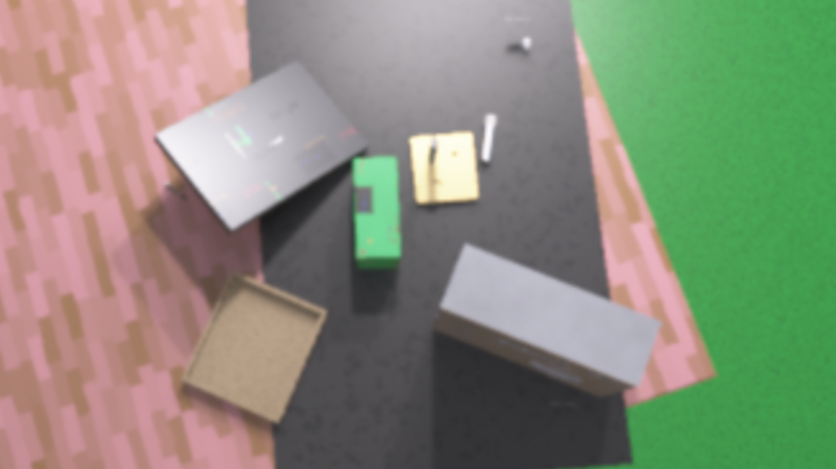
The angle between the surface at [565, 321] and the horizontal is 0°.
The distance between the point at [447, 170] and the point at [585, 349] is 0.246 m.
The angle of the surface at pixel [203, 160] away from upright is 63°.
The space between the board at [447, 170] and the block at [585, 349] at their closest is 0.067 m.
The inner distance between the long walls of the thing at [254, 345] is 0.087 m.
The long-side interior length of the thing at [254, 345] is 0.099 m.
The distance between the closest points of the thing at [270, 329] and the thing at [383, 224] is 0.049 m.
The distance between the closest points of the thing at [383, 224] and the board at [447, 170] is 0.017 m.
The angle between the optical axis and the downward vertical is 11°.
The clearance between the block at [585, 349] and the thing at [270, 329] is 0.095 m.
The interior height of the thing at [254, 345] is 0.010 m.
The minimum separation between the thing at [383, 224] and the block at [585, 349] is 0.047 m.
